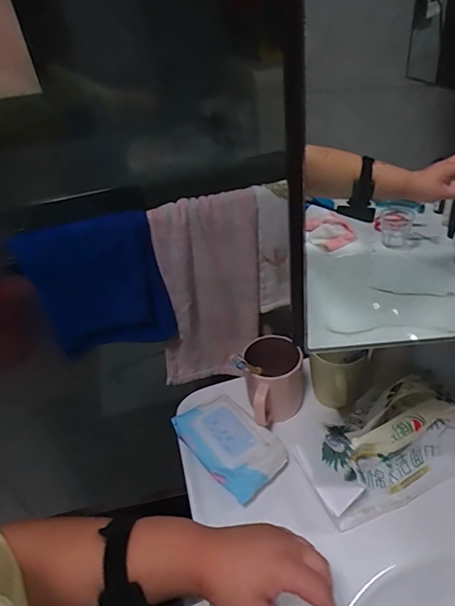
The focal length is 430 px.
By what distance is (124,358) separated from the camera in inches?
68.94

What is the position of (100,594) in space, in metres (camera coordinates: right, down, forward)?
(-0.104, 0.238, 0.350)

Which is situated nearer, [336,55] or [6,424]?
[336,55]

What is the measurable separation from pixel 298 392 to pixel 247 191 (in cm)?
30.0

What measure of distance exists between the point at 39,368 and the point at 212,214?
4.675 feet

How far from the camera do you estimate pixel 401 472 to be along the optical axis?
1.727 ft

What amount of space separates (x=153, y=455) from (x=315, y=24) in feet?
5.362

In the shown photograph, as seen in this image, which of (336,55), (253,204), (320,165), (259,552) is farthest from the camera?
(336,55)

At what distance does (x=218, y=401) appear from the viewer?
627mm

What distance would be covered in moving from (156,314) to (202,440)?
0.191 metres

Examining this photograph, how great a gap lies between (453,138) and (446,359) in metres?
0.765

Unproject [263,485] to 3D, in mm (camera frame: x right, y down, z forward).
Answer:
(47, 234, 550)

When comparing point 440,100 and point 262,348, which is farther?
point 440,100

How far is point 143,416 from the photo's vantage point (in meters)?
1.761

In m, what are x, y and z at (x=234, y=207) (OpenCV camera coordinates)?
(0.009, -0.124, 0.557)

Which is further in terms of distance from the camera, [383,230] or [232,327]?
[383,230]

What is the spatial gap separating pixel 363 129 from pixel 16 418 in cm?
166.1

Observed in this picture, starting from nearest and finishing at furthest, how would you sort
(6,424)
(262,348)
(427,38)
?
(262,348)
(427,38)
(6,424)

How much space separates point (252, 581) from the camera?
336mm

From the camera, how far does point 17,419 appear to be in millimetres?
1746

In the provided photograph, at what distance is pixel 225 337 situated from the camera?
68.5 cm

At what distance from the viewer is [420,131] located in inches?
46.39

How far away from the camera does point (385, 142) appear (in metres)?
1.229
